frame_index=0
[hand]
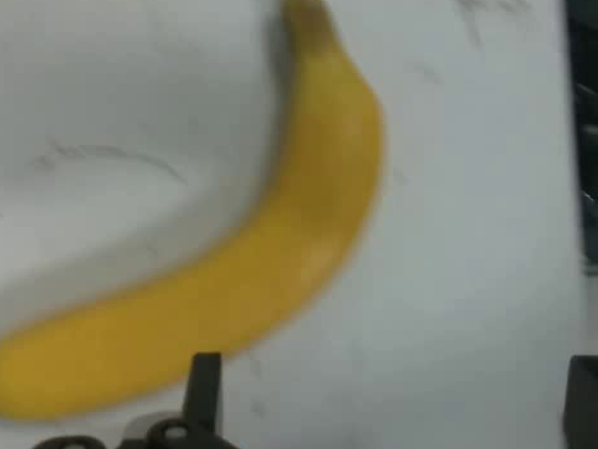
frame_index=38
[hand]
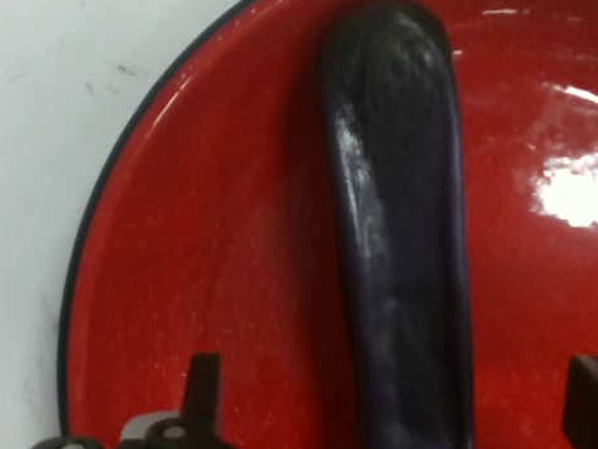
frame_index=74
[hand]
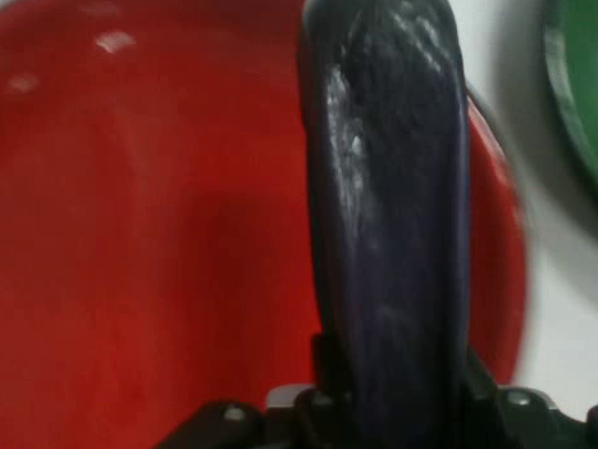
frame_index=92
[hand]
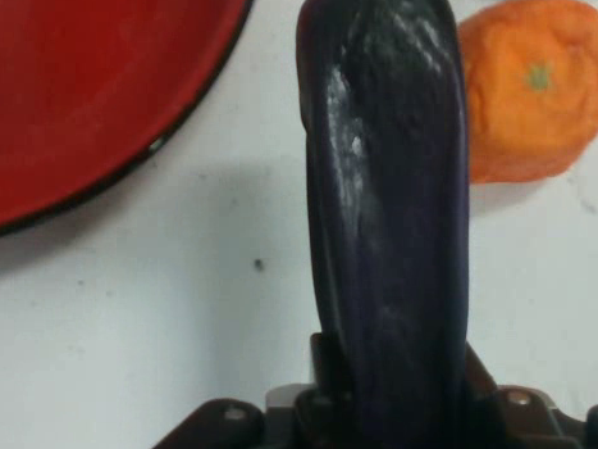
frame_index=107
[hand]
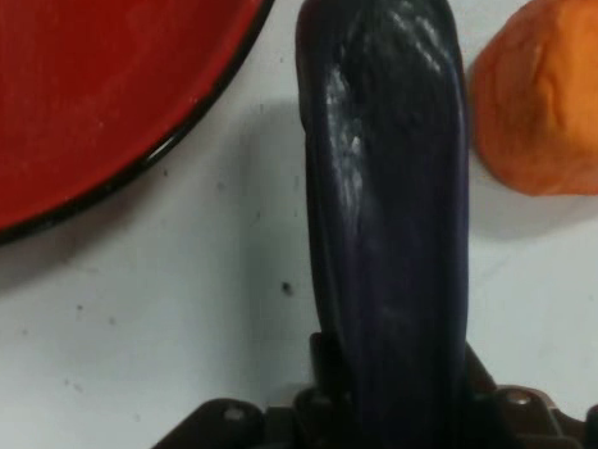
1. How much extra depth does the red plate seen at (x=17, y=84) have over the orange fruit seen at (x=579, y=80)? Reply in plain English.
Behind the orange fruit seen at (x=579, y=80), at a greater camera distance, sits the red plate seen at (x=17, y=84), by 40 millimeters.
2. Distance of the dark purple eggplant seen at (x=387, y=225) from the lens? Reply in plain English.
The image puts the dark purple eggplant seen at (x=387, y=225) at a depth of 152 millimeters.
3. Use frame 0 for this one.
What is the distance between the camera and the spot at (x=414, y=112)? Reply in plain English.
The spot at (x=414, y=112) sits 314 millimeters from the camera.
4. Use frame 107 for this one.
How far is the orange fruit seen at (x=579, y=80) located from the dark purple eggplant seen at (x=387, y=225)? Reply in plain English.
The estimated distance from the dark purple eggplant seen at (x=387, y=225) to the orange fruit seen at (x=579, y=80) is 83 millimeters.
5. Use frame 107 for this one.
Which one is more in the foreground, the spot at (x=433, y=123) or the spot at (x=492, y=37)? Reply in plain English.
Looking at the spot at (x=433, y=123) and the spot at (x=492, y=37), the camera sits closer to the spot at (x=433, y=123).
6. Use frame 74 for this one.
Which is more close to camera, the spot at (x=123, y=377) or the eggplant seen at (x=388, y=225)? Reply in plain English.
The spot at (x=123, y=377) and the eggplant seen at (x=388, y=225) differ in depth, and the closer of them is the eggplant seen at (x=388, y=225).
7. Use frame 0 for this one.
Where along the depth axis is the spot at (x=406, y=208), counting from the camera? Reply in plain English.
Seen from the camera, the spot at (x=406, y=208) lies at a depth of 319 millimeters.
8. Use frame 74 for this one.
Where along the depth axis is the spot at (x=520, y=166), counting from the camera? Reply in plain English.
The spot at (x=520, y=166) has a depth from the camera of 309 millimeters.
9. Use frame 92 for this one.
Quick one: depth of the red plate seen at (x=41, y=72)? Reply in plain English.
The red plate seen at (x=41, y=72) is at a depth of 278 millimeters.
